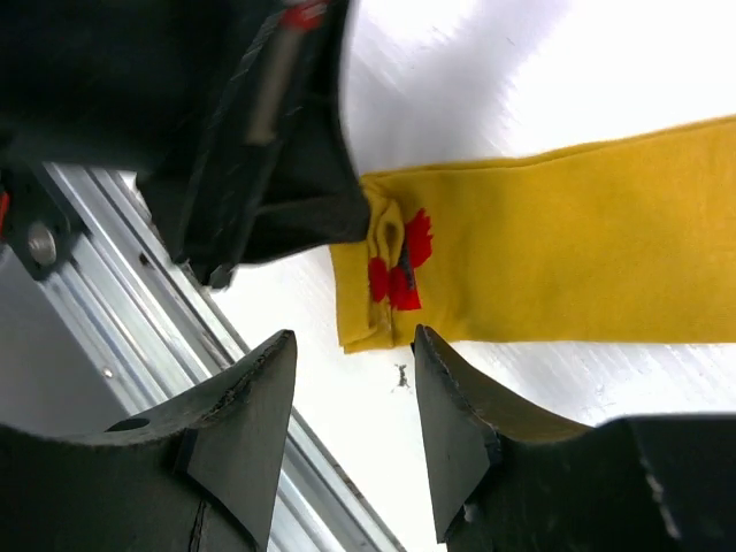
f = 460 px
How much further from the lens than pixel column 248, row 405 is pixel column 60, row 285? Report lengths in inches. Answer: 9.9 in
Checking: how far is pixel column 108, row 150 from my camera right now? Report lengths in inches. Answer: 4.2 in
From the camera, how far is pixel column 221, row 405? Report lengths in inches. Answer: 3.3 in
